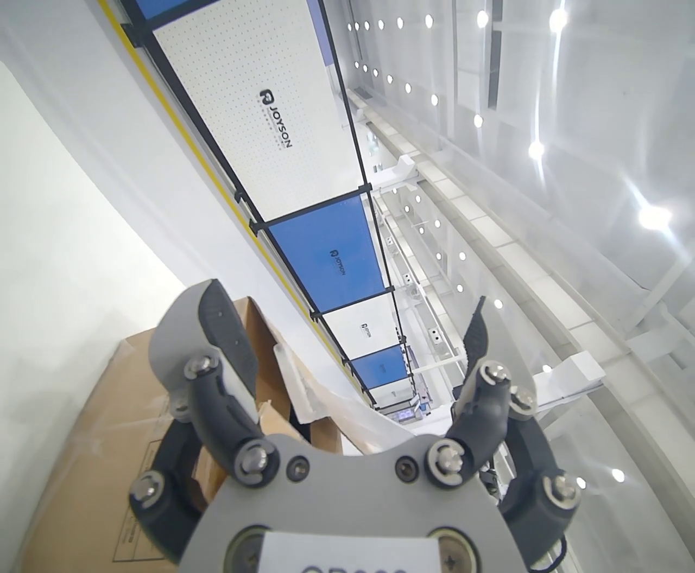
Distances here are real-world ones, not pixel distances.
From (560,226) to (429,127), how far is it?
235.65 inches

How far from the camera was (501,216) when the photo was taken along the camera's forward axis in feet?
26.316

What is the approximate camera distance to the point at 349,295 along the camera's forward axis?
3284 millimetres

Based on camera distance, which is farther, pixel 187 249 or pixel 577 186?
pixel 577 186

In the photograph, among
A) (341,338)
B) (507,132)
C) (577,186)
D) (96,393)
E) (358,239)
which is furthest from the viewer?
(507,132)

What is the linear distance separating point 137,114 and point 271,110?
0.842 metres

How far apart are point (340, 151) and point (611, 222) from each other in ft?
21.252

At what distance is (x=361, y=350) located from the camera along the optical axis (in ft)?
13.617

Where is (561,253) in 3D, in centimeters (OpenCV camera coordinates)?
(539.0, -85.7, 654.7)

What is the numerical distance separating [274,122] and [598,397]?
8168 mm

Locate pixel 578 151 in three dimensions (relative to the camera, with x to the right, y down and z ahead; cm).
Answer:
(494.6, -299.3, 535.8)

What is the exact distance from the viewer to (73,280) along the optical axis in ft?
0.818

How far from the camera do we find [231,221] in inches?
79.89

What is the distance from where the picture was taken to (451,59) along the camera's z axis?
24.571 feet

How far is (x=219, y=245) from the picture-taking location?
174.3 centimetres

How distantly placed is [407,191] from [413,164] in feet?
3.411

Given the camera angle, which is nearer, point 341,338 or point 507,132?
point 341,338

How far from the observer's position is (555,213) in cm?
639.0

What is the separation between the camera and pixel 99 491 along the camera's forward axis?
0.506 feet

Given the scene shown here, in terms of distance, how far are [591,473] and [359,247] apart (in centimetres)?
834.6

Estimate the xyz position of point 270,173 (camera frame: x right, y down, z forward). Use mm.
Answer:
(-687, -941, 2121)

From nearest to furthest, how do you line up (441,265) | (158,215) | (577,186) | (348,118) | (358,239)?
(158,215) < (348,118) < (358,239) < (577,186) < (441,265)

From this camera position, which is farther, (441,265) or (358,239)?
(441,265)
